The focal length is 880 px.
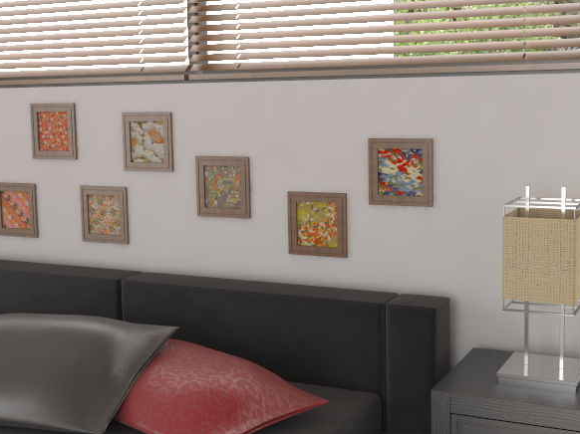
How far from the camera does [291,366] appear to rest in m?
2.66

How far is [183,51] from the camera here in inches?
127

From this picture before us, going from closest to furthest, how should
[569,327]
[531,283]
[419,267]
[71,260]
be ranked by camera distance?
[531,283] < [569,327] < [419,267] < [71,260]

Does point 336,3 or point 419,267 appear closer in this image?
point 419,267

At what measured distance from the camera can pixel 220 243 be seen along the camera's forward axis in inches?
116

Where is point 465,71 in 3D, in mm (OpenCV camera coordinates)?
(553, -459, 2752)

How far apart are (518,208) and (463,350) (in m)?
0.50

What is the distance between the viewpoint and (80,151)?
124 inches

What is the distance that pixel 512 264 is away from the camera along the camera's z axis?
2.20 metres

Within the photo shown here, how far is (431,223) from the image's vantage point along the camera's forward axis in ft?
8.52

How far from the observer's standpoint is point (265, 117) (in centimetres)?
280

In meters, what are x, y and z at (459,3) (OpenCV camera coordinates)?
(0.53, -0.67, 2.74)

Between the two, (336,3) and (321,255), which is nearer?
(321,255)

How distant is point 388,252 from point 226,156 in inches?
24.4

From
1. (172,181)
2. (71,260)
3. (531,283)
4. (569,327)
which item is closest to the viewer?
(531,283)

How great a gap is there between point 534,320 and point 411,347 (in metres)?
0.36

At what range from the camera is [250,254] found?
289cm

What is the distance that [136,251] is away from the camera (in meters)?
3.10

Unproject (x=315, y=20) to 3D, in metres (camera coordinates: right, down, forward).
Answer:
(0.09, -0.67, 2.99)

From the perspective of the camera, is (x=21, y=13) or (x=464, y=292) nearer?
(x=464, y=292)

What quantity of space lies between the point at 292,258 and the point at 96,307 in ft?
2.26

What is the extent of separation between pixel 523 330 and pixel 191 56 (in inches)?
61.7

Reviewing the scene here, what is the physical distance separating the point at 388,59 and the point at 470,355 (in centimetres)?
102
